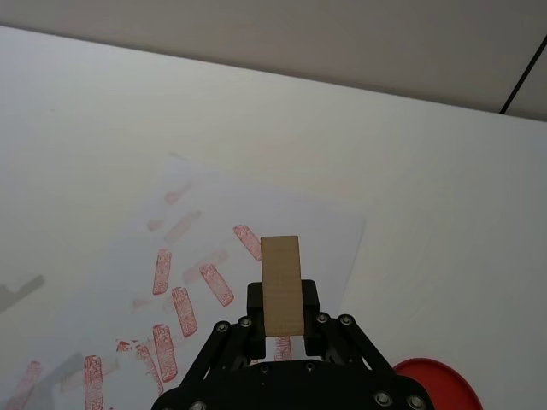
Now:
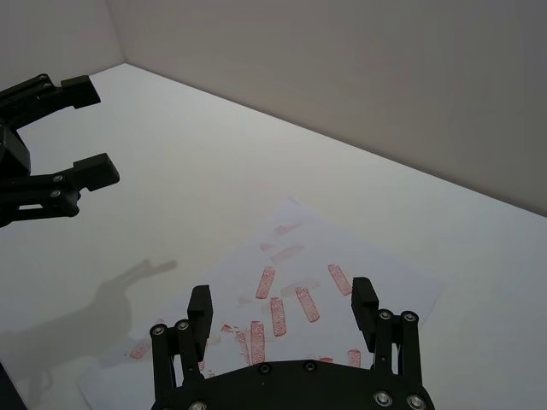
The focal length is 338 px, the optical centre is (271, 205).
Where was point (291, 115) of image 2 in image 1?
[158, 43]
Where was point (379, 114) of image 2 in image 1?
[257, 20]
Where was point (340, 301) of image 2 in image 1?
[255, 268]
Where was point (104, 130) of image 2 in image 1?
out of view
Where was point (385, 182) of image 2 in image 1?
[284, 105]
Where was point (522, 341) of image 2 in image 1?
[453, 256]
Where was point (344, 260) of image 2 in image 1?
[252, 216]
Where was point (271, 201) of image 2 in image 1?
[151, 163]
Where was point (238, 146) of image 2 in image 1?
[97, 100]
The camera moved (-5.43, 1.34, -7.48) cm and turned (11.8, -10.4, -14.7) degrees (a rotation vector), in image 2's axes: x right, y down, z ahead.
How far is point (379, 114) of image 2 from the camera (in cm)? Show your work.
In image 1: (257, 20)
Lens distortion: small
With the camera's turn undone = (257, 20) rotated by (-11.8, 10.4, 14.7) degrees = (353, 109)
Shift in x = 353 - 379 = -26 px
Pixels from centre = 353 - 271 = 82 px
Depth = (focal length · move right - pixels from centre · move ahead) / shift = (338 · (-5.43) - 82 · (-7.48)) / (-26) = (-1835.34 - (-613.36)) / (-26) = -1221.98 / (-26) = 47.0 cm
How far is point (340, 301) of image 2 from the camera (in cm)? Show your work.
In image 1: (255, 268)
Lens distortion: small
With the camera's turn undone = (255, 268) rotated by (-11.8, 10.4, 14.7) degrees = (291, 345)
Shift in x = 291 - 340 = -49 px
Pixels from centre = 291 - 271 = 20 px
Depth = (focal length · move right - pixels from centre · move ahead) / shift = (338 · (-5.43) - 20 · (-7.48)) / (-49) = (-1835.34 - (-149.6)) / (-49) = -1685.74 / (-49) = 34.4 cm
